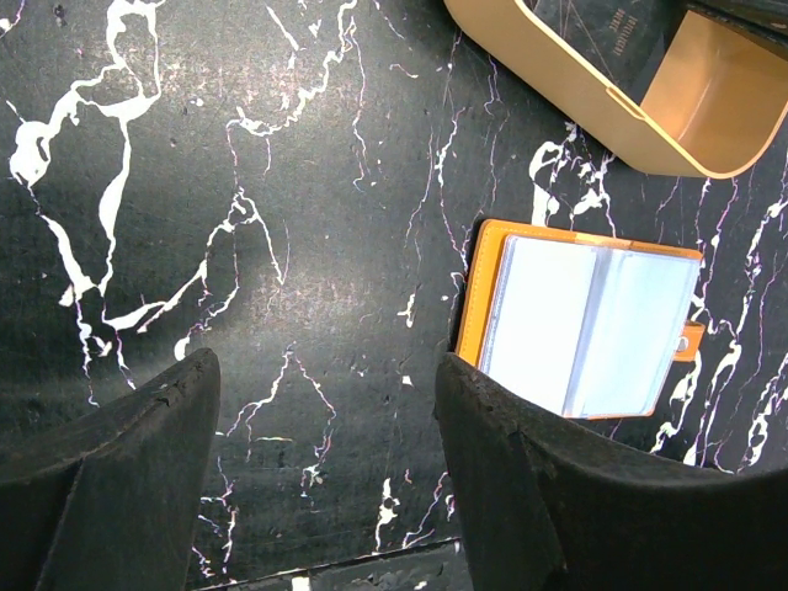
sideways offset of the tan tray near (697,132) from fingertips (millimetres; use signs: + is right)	193
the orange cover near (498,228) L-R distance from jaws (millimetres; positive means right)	78
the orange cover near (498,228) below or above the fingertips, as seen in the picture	above
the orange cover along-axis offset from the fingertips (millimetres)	101
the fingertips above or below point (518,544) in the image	above
